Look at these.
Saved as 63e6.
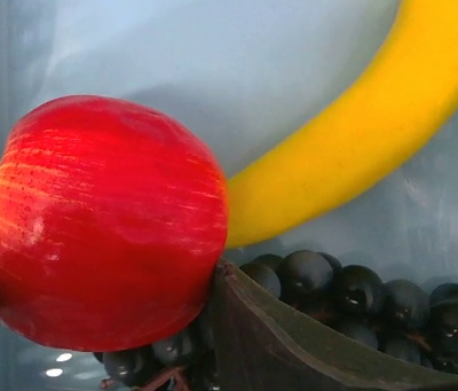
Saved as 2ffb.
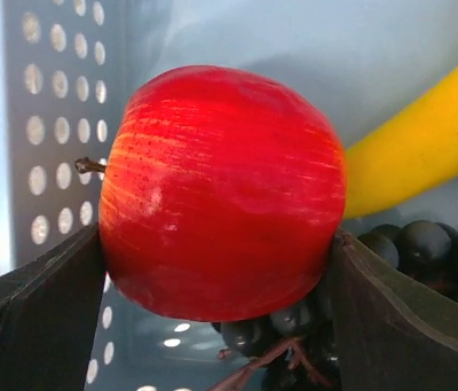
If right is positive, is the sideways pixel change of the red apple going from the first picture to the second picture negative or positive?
Positive.
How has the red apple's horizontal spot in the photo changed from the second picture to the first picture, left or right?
Left.
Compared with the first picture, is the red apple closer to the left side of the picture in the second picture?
No.
